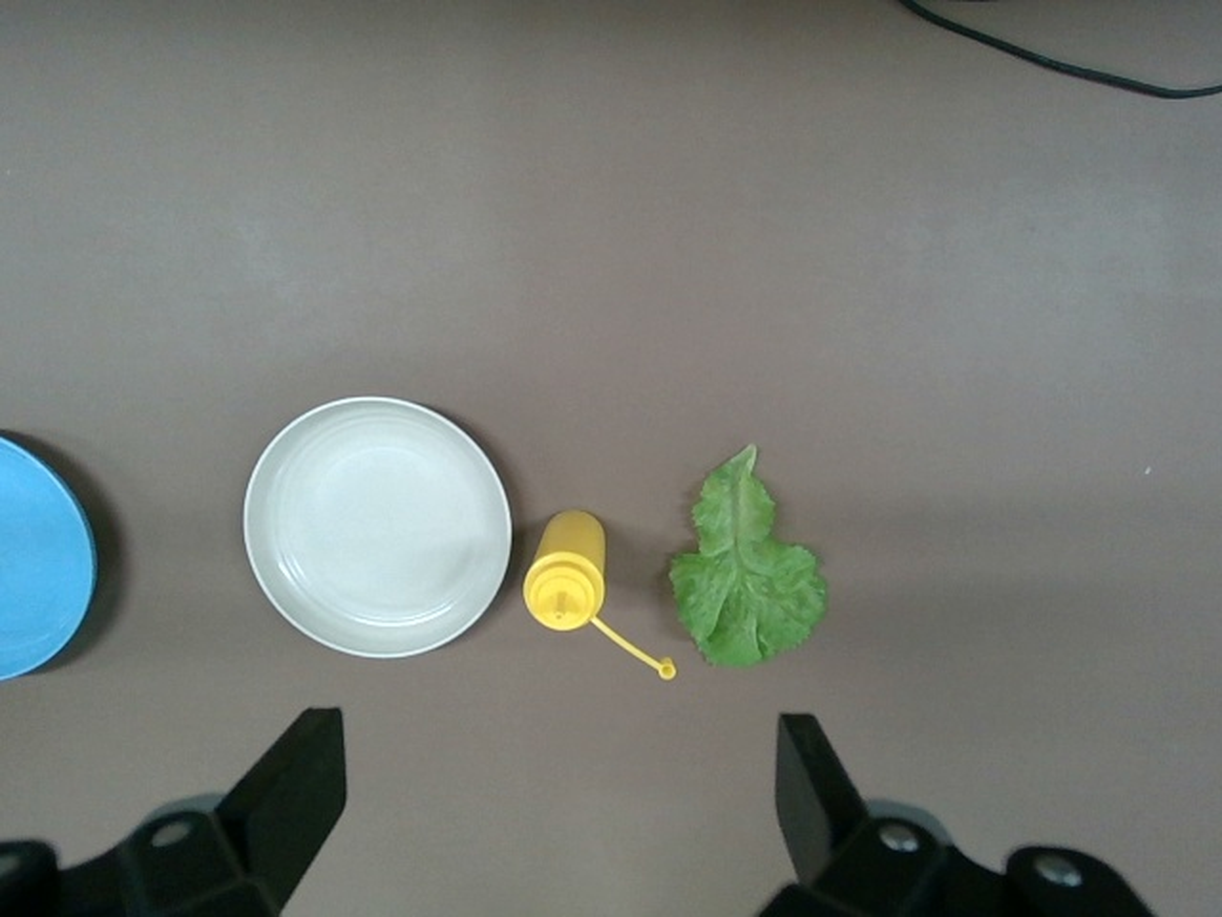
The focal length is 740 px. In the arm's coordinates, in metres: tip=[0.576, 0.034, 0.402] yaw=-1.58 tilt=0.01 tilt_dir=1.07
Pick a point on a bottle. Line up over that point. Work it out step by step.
Bottle: at (568, 566)
Spot straight below the gripper: (599, 479)
Offset right in the picture ~ -0.017 m
Offset up in the picture ~ -0.030 m
Picture right, in the arm's axes = (cos(yaw), sin(yaw)) = (cos(-1.58), sin(-1.58)) = (-0.009, -1.000)
Picture up, in the arm's axes = (-sin(yaw), cos(yaw)) = (1.000, -0.009)
Move = offset right * picture right + offset up * picture up = -0.017 * (-0.009, -1.000) + (-0.030) * (1.000, -0.009) = (-0.030, 0.017) m
Target = tip + move = (0.576, 0.034) + (-0.030, 0.017) = (0.546, 0.051) m
Distance to move = sqrt((-0.030)**2 + 0.017**2) = 0.034 m
Lined up before the move (within 0.02 m)? 0.034 >= 0.02, so no
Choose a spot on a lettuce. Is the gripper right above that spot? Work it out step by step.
Lettuce: at (749, 583)
Spot straight below the gripper: (599, 479)
Offset right in the picture ~ 0.113 m
Offset up in the picture ~ -0.081 m
Picture right, in the arm's axes = (cos(yaw), sin(yaw)) = (cos(-1.58), sin(-1.58)) = (-0.009, -1.000)
Picture up, in the arm's axes = (-sin(yaw), cos(yaw)) = (1.000, -0.009)
Move = offset right * picture right + offset up * picture up = 0.113 * (-0.009, -1.000) + (-0.081) * (1.000, -0.009) = (-0.082, -0.112) m
Target = tip + move = (0.576, 0.034) + (-0.082, -0.112) = (0.494, -0.078) m
Distance to move = sqrt((-0.082)**2 + (-0.112)**2) = 0.139 m
Lined up (within 0.02 m)? 0.139 >= 0.02, so no
